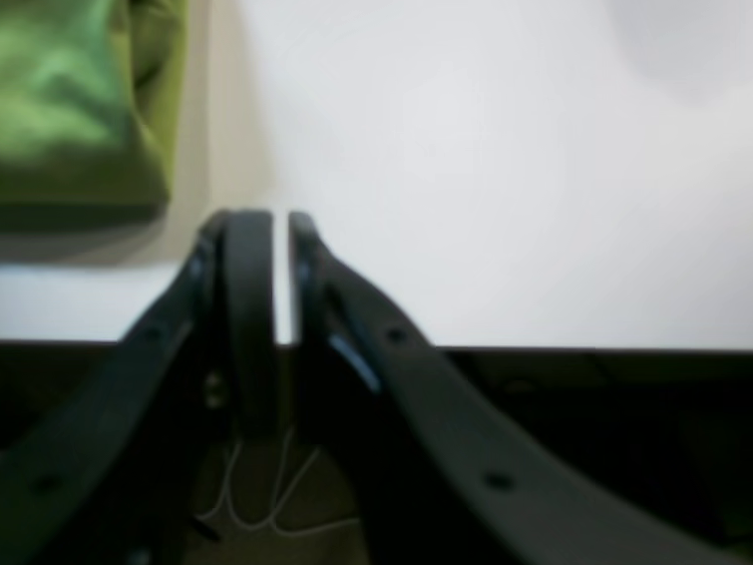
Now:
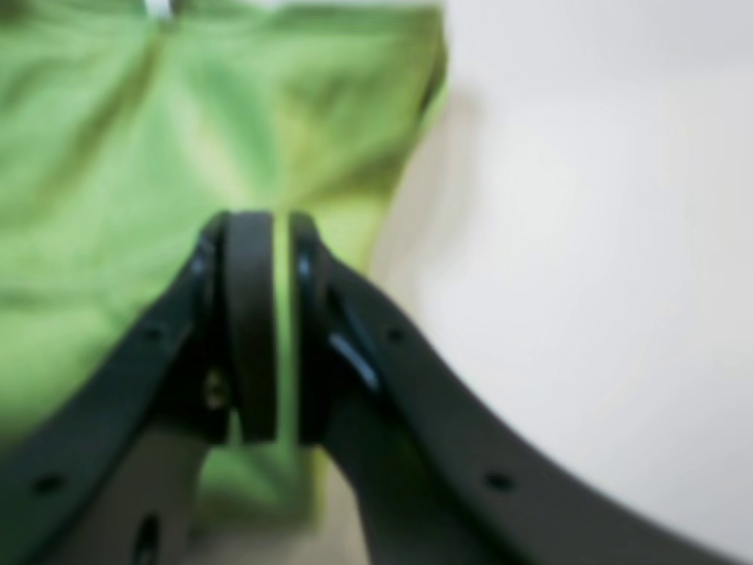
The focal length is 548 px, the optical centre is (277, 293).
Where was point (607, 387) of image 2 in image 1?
[416, 45]
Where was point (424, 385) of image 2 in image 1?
on the gripper
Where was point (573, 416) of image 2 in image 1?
[391, 74]
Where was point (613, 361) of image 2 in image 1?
[418, 24]
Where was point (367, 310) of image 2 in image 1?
on the gripper
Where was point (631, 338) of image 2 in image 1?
[430, 3]
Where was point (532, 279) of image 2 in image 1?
out of view
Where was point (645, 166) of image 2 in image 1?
out of view
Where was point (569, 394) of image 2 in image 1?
[385, 58]
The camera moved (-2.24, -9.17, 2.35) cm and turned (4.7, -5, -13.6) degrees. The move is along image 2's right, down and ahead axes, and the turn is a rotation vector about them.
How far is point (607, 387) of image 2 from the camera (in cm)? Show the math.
In image 1: (416, 45)
Lens distortion: small
With the camera's turn undone = (416, 45) rotated by (-4.7, 5, 13.6) degrees = (512, 135)
Disparity in y = 135 − 387 = -252 px
Pixels from centre = 135 − 293 = -158 px
Depth = (focal length × move down − pixels from centre × move ahead) ÷ disparity = (548 × (-9.17) − (-158) × 2.35) ÷ (-252) = (-5025.16 − (-371.3)) ÷ (-252) = -4653.86 ÷ (-252) = 18.5 cm
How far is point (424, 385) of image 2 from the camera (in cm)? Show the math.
In image 1: it moves with the camera, so can't triangulate
Estimated depth ≈ 7.3 cm
